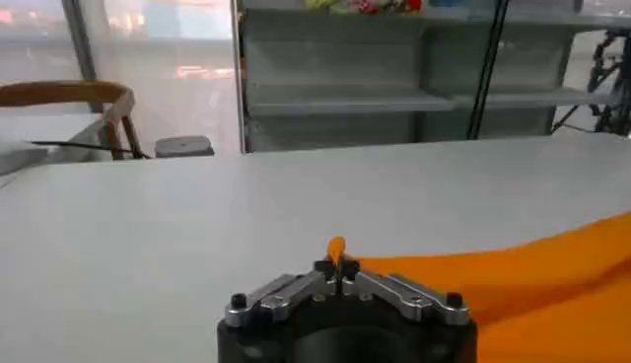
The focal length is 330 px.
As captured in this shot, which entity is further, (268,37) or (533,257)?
(268,37)

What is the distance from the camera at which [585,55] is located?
1668 millimetres

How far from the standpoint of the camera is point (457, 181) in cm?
49.1

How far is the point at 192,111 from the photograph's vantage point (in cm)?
171.2

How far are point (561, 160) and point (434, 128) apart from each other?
3.536 ft

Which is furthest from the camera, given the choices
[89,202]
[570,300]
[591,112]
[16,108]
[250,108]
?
[591,112]

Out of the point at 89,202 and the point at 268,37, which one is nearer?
the point at 89,202

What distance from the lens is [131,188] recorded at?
0.439 m

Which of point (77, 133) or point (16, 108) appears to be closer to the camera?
point (77, 133)

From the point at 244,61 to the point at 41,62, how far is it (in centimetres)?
114.2

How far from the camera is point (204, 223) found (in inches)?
14.38

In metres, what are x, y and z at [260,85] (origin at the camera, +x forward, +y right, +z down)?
(1.532, -0.263, -0.472)

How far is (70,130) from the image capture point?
2.192 ft

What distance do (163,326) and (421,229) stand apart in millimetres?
271

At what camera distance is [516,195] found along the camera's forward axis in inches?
17.78

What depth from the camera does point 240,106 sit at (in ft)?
3.737

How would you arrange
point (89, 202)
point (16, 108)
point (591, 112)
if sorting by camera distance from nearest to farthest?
point (89, 202)
point (16, 108)
point (591, 112)

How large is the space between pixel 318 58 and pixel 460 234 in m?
1.363

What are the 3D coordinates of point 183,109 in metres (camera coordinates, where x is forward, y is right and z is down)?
(1.702, -0.696, -0.396)

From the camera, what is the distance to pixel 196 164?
521 millimetres

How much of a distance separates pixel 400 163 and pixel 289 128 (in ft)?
3.748

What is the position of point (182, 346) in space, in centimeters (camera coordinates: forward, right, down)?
(22.2, -9.2, 11.1)

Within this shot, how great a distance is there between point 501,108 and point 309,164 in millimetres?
1375
